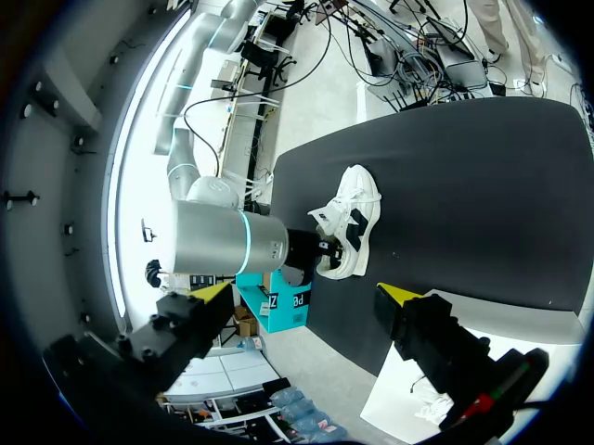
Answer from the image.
1. Let me know the depth of the spot at pixel (303,138).
A: 217cm B: 150cm
A
2. Let me know the depth of the spot at pixel (294,96).
A: 157cm B: 244cm
B
3. Let me know the depth of the spot at pixel (239,266).
A: 261cm B: 55cm C: 25cm D: 120cm
C
4. Let me know the depth of the spot at pixel (312,102).
A: 388cm B: 208cm
B
